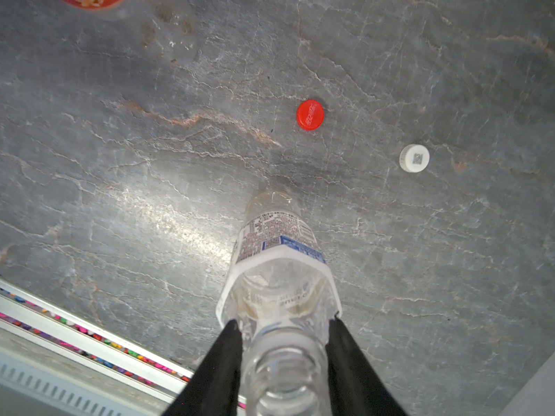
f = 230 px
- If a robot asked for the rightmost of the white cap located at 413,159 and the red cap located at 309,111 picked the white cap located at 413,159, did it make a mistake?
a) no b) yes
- a
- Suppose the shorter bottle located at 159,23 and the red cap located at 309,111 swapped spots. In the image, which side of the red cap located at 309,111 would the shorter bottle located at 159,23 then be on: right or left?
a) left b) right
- b
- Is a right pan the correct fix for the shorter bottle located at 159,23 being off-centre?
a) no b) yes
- a
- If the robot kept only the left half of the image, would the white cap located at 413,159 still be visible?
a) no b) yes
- a
